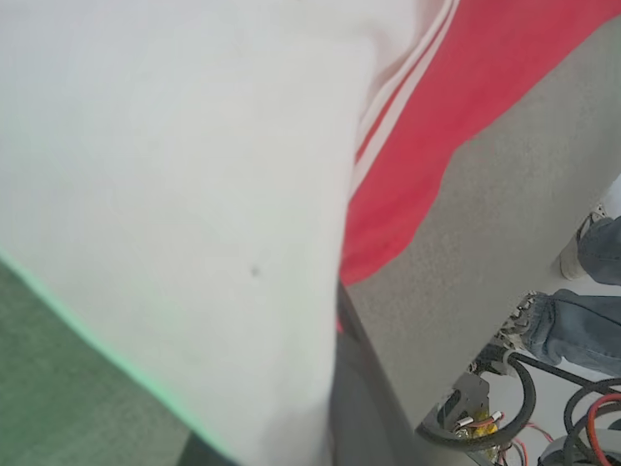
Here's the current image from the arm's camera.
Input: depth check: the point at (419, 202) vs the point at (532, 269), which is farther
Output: point at (532, 269)
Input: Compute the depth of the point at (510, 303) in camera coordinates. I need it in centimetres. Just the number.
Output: 24.7
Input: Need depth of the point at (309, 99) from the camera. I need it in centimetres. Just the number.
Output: 12.7
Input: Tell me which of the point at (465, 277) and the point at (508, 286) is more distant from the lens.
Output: point at (508, 286)
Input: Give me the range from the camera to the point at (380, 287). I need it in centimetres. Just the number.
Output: 16.9
